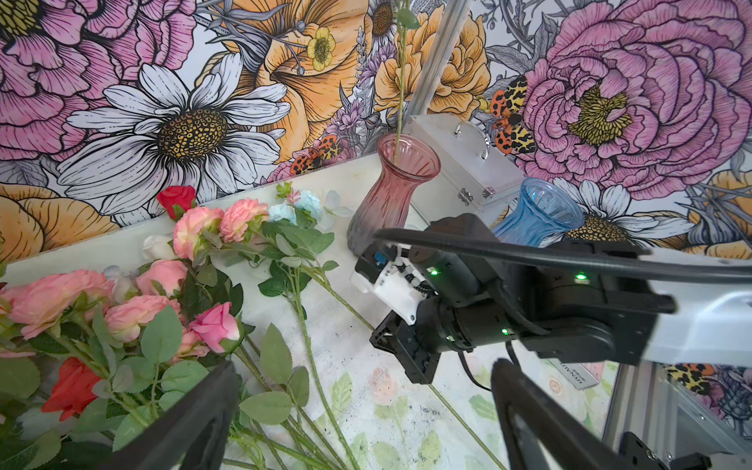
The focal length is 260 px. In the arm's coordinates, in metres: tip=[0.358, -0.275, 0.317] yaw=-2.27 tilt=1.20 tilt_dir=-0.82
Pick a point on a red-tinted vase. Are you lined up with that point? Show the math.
Red-tinted vase: pixel (382, 211)
Spot straight below the gripper: (293, 444)
Error right in the image ≈ 0.084 m
Error up in the image ≈ 0.281 m
Image right, in the arm's axes = (cos(yaw), sin(yaw)) = (cos(-2.27), sin(-2.27)) = (-0.644, -0.765)
Image up, in the arm's axes = (-sin(yaw), cos(yaw)) = (0.765, -0.644)
Move = error right × image right + error up × image up = 0.084 × (-0.644, -0.765) + 0.281 × (0.765, -0.644) = (0.161, -0.245) m
Goal = tip + move = (0.358, -0.275) + (0.161, -0.245) = (0.519, -0.520) m
Distance to move = √(0.161² + (-0.245)²) = 0.293 m
Lined up (within 0.02 m)? 0.293 ≥ 0.02, so no
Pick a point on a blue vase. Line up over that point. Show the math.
Blue vase: pixel (546, 212)
Spot straight below the gripper: (293, 444)
Error right in the image ≈ 0.326 m
Error up in the image ≈ 0.262 m
Image right, in the arm's axes = (cos(yaw), sin(yaw)) = (cos(-2.27), sin(-2.27)) = (-0.644, -0.765)
Image up, in the arm's axes = (-sin(yaw), cos(yaw)) = (0.765, -0.644)
Move = error right × image right + error up × image up = 0.326 × (-0.644, -0.765) + 0.262 × (0.765, -0.644) = (-0.010, -0.418) m
Goal = tip + move = (0.358, -0.275) + (-0.010, -0.418) = (0.348, -0.693) m
Distance to move = √((-0.010)² + (-0.418)²) = 0.418 m
Lined up before the move (within 0.02 m)? 0.418 ≥ 0.02, so no
